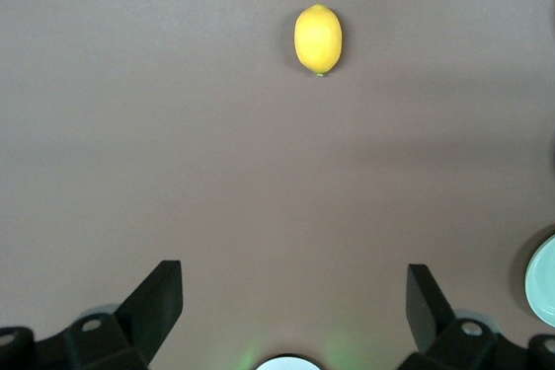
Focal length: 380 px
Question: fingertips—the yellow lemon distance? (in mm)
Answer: 367

